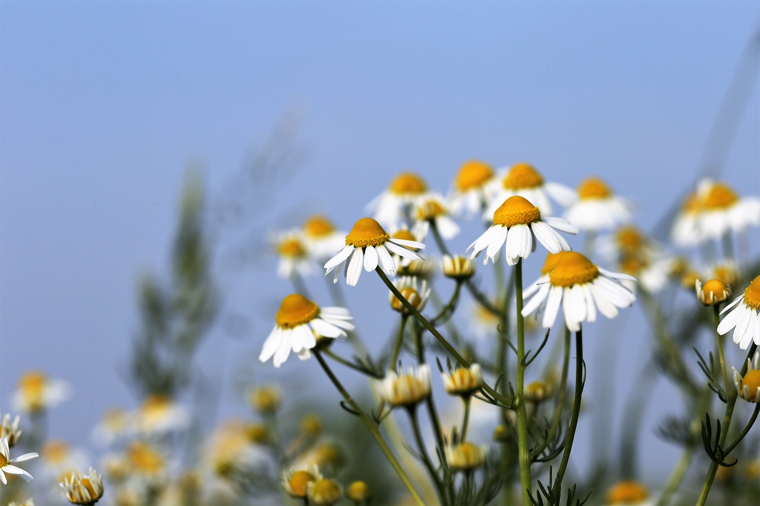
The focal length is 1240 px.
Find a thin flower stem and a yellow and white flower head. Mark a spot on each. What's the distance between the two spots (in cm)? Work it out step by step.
Thin flower stem: at (573, 416), depth ≈ 20.4 cm
Yellow and white flower head: at (580, 292), depth ≈ 20.9 cm
Gap across the image ≈ 2.0 cm
Depth gap = 20.9 - 20.4 = 0.5 cm
Total distance = √(gap across the image² + depth gap²) = √(2.0² + 0.5²) = 2.1 cm
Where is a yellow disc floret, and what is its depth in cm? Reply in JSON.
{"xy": [573, 270], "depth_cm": 21.1}
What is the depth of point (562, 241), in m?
0.222
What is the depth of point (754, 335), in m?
0.207
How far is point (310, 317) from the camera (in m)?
0.239
